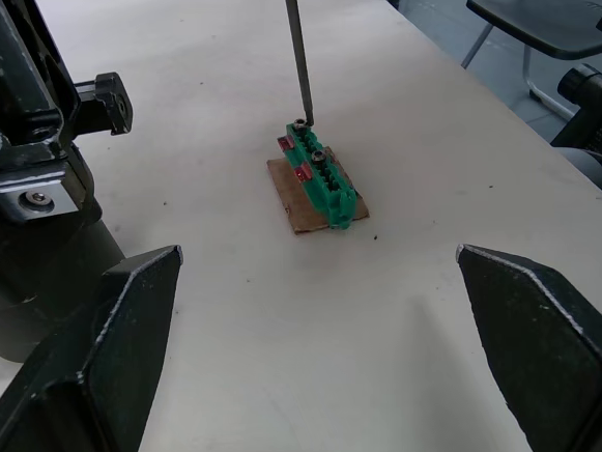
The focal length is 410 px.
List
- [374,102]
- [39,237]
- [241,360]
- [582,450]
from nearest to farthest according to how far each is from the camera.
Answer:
[582,450] < [39,237] < [241,360] < [374,102]

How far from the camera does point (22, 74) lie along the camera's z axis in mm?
72

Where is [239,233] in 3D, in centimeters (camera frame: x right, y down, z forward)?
(-2.2, 0.3, 14.5)

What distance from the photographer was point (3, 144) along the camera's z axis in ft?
0.240

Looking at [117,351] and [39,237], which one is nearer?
[117,351]

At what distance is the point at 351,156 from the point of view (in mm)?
168

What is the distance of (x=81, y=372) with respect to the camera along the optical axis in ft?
0.179

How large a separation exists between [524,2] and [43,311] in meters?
1.152

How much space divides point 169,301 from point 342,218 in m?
0.066

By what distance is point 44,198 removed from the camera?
0.260 ft

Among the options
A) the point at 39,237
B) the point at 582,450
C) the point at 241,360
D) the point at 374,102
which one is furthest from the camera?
the point at 374,102

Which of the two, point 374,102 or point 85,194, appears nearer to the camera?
point 85,194

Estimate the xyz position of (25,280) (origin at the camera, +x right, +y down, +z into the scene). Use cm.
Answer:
(-5.8, 1.2, 8.4)

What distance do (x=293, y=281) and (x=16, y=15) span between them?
9.4cm

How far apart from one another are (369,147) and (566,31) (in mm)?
928

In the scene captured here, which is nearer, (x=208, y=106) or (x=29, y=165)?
(x=29, y=165)

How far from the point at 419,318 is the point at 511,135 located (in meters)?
0.097

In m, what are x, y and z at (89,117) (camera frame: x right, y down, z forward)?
(-0.050, -0.026, 0.095)

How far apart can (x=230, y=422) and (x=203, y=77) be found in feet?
0.572

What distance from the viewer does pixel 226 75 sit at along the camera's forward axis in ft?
0.706

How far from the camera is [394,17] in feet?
0.820

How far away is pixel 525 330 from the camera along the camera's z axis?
7.5 centimetres

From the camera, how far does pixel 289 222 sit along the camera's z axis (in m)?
0.147
